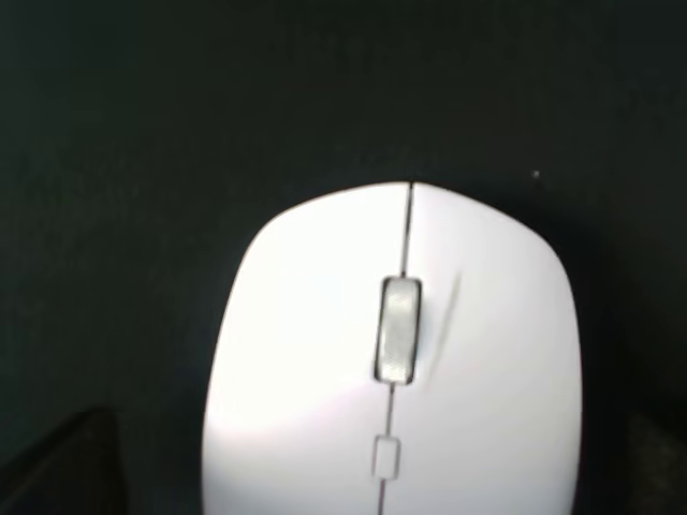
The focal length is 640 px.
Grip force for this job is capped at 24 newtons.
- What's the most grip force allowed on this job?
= 24 newtons
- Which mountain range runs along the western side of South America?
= The Andes
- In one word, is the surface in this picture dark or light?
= Dark
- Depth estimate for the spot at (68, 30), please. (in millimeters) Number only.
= 131
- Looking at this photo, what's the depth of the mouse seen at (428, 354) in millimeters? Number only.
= 111
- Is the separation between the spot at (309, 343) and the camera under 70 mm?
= Nope
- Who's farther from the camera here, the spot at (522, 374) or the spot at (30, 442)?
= spot at (30, 442)
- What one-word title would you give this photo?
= Mouse
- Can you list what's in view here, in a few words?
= A white computer mouse, blurry dark gripper tips
